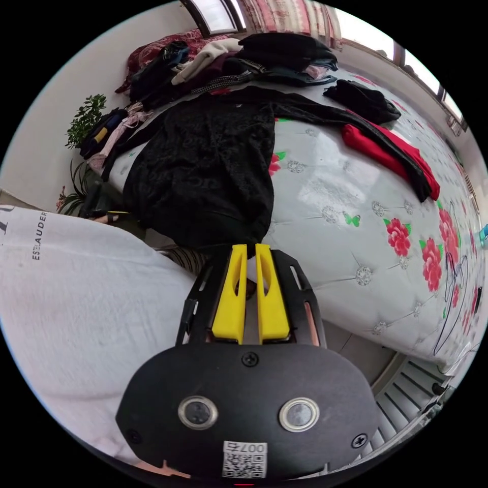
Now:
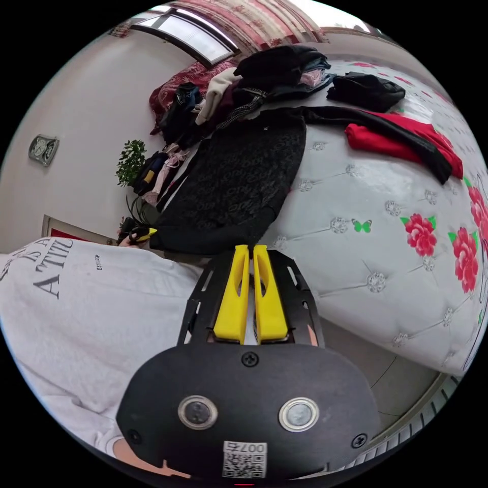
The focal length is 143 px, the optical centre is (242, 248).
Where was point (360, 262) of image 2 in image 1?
[350, 254]
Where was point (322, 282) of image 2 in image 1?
[316, 274]
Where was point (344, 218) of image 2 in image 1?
[336, 209]
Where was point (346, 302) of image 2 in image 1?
[336, 293]
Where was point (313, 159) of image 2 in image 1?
[306, 143]
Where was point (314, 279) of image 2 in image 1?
[305, 269]
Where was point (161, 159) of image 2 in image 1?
[119, 116]
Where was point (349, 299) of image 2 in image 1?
[339, 291]
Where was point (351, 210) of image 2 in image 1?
[342, 202]
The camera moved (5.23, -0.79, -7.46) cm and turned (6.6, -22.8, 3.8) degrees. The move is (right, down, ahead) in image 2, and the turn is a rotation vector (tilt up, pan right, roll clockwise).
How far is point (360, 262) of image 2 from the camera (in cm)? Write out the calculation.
Same point in image 1: (350, 254)
Lens distortion: too large to triangulate
Estimated depth ~ 18.8 cm
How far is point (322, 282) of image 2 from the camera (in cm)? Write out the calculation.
Same point in image 1: (316, 274)
Lens distortion: too large to triangulate
Estimated depth ~ 21.9 cm
